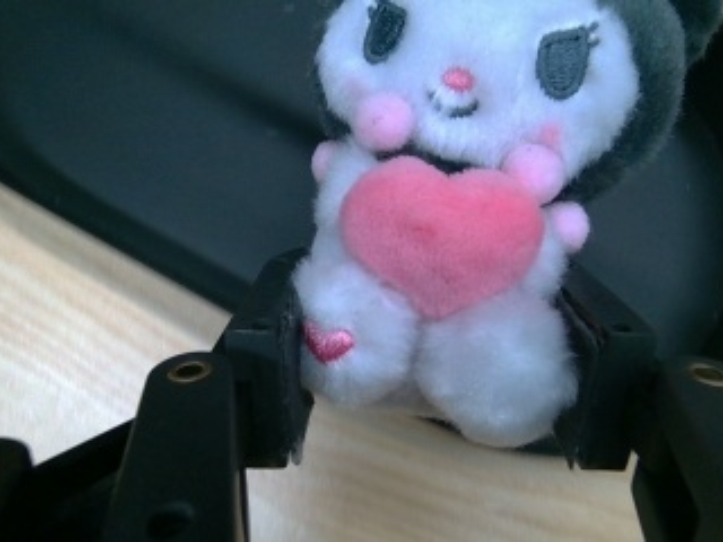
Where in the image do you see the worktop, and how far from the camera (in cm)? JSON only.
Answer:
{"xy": [12, 339], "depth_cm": 16.0}

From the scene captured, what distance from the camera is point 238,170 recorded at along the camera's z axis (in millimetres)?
167

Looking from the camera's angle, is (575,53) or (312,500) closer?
(575,53)

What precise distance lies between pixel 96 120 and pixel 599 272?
179 millimetres

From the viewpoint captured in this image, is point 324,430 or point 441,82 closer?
point 441,82

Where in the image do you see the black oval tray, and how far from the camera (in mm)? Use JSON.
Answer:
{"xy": [127, 136], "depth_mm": 170}

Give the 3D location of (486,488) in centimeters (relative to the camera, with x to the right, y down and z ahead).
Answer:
(4.0, 6.9, 15.3)

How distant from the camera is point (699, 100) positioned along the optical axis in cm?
16.7

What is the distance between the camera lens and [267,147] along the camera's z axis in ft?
0.554

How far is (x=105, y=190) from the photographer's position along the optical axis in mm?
167

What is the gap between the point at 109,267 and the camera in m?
0.164

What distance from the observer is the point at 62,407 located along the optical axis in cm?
15.7

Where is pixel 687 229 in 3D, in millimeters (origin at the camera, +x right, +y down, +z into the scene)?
(112, -14, 164)

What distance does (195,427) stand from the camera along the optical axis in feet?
0.200

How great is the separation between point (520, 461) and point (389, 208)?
0.403 ft

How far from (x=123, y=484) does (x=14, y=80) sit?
178 mm

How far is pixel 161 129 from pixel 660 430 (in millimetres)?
167

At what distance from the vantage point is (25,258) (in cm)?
16.5
